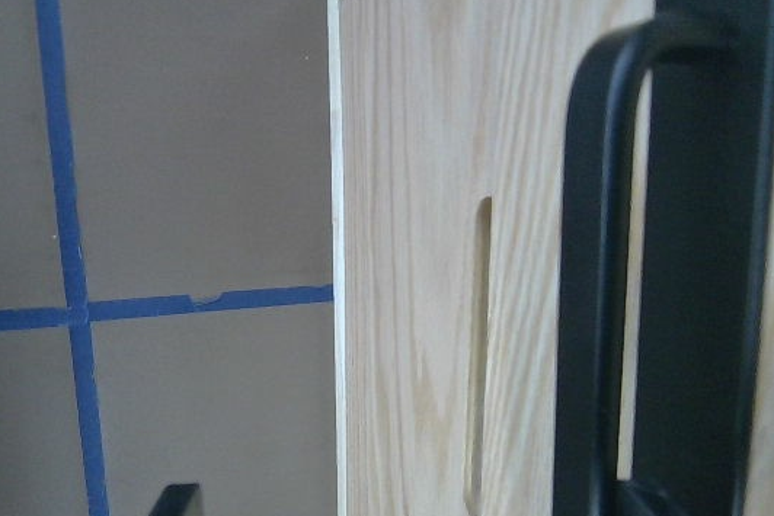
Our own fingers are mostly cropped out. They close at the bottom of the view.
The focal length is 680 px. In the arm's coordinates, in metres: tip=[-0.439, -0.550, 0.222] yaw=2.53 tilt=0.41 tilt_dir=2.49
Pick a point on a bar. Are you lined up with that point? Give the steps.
Bar: at (594, 356)
Where the gripper would land: (220, 330)
Error right in the image ≈ 0.023 m
Error up in the image ≈ 0.040 m, after correcting for the viewing angle (in raw pixels, the point is below the landing spot)
Image right, in the arm's axes = (cos(yaw), sin(yaw)) = (cos(2.53), sin(2.53)) = (-0.819, 0.574)
Image up, in the arm's axes = (-sin(yaw), cos(yaw)) = (-0.574, -0.819)
Move = error right × image right + error up × image up = 0.023 × (-0.819, 0.574) + 0.040 × (-0.574, -0.819) = (-0.042, -0.020) m
Goal = tip + move = (-0.439, -0.550) + (-0.042, -0.020) = (-0.481, -0.570) m
Length of the move = √((-0.042)² + (-0.020)²) = 0.047 m
Lined up (within 0.02 m)? 0.047 ≥ 0.02, so no
